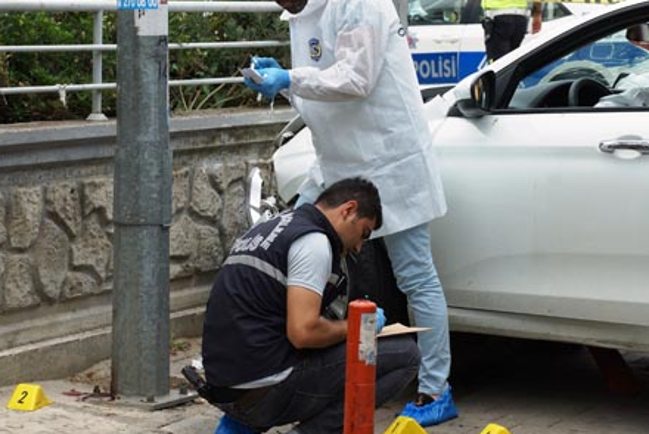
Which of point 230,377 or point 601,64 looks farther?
point 601,64

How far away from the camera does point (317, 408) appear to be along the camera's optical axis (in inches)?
348

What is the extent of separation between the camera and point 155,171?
9.85 metres

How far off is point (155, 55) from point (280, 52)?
3.91 metres

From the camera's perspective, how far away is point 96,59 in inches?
438

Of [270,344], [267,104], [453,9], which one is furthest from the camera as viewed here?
[453,9]

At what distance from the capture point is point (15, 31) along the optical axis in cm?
1132

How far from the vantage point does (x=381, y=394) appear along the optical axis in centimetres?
903

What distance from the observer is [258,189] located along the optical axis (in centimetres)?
1080

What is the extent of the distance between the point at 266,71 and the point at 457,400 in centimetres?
220

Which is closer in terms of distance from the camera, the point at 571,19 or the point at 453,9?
the point at 571,19

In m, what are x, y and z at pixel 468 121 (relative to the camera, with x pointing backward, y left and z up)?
(-10.58, -0.61, 0.40)

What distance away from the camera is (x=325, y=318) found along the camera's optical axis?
29.1 ft

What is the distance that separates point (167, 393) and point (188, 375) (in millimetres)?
1110

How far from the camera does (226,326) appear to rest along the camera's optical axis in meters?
8.70

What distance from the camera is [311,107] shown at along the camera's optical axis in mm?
10030

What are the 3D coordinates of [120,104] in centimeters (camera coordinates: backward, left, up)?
(-984, 80, 44)

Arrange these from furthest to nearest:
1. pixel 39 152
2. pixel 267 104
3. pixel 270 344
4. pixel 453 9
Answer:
1. pixel 453 9
2. pixel 267 104
3. pixel 39 152
4. pixel 270 344

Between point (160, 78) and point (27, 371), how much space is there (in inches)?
57.7

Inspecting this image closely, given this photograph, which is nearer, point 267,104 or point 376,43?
point 376,43

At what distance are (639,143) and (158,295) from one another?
1975 mm

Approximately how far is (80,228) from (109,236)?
30cm

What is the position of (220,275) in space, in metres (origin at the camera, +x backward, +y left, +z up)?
(-8.86, 0.37, -0.21)
